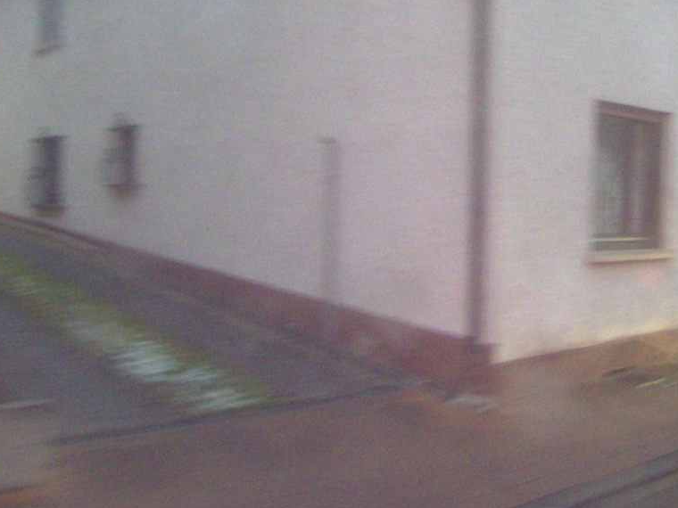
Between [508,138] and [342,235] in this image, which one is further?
[342,235]

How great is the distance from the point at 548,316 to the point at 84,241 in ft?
24.7

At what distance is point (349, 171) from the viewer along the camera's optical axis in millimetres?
8276

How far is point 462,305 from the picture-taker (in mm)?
7286

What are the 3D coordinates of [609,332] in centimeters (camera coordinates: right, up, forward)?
(246, -69, 826)

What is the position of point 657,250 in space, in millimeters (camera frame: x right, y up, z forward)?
(3066, 33, 8729)

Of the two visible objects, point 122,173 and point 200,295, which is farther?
point 122,173

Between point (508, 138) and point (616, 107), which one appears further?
point (616, 107)

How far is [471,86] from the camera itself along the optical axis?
713 centimetres

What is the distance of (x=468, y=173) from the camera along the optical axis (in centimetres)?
720

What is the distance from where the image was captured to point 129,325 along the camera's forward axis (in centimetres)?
791

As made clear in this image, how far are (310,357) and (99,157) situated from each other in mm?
6066

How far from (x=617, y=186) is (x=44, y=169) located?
9011mm

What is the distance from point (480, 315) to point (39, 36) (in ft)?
32.1

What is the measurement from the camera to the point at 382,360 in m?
7.57

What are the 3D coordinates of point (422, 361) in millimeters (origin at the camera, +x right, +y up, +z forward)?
(700, -878, 7607)

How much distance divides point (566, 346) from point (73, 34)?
8.65 m

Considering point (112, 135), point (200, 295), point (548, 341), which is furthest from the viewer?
point (112, 135)

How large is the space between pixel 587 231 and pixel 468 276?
1.35 meters

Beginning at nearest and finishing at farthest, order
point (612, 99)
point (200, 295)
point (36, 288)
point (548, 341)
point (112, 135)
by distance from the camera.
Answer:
point (548, 341) < point (612, 99) < point (36, 288) < point (200, 295) < point (112, 135)

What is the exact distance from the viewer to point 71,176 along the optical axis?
13.0 m

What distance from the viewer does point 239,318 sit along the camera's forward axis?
8.67 m

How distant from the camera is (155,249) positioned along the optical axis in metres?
11.1
